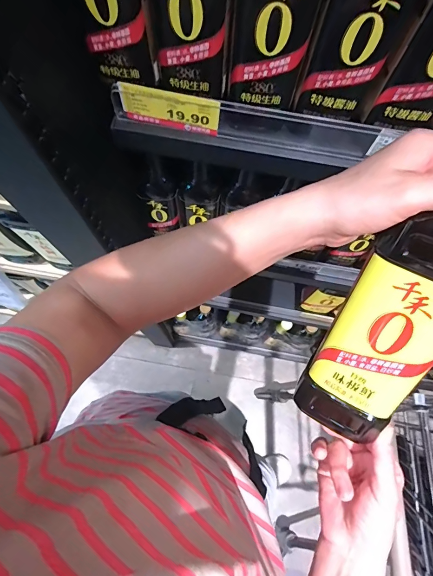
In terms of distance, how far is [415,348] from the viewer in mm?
252

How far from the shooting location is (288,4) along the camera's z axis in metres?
0.23

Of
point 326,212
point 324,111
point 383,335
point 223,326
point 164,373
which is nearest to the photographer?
point 326,212

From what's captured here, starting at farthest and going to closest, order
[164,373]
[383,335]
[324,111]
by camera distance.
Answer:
1. [164,373]
2. [324,111]
3. [383,335]

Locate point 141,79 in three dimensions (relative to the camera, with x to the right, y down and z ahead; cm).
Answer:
(-6.8, -19.0, 30.7)

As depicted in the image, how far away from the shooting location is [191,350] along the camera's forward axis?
1.39 metres

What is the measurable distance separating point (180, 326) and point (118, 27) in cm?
95.3

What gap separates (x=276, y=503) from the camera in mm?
1167

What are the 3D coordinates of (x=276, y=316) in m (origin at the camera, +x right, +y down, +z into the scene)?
(0.161, 0.078, 0.909)

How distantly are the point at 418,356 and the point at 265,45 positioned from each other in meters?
0.26

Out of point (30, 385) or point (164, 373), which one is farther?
point (164, 373)

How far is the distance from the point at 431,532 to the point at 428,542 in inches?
0.74

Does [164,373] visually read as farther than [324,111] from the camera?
Yes

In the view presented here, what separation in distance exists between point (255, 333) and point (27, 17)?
38.17 inches

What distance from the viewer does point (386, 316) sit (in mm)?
252

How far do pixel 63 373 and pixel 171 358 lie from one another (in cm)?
117.2

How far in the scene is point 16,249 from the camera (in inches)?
24.43

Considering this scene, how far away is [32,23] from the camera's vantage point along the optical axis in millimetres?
243

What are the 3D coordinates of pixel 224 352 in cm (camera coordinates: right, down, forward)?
(3.3, 26.2, 136.3)

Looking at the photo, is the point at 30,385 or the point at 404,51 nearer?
the point at 30,385

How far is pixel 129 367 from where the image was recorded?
134.8cm

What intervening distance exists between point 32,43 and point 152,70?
9.5 centimetres

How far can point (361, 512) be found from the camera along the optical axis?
306 mm
